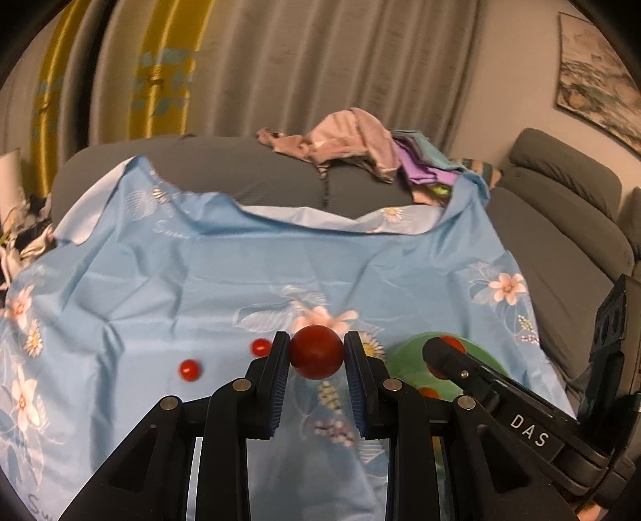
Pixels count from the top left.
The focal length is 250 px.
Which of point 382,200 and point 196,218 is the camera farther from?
point 382,200
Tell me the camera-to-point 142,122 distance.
24.1 inches
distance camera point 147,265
14.7 inches
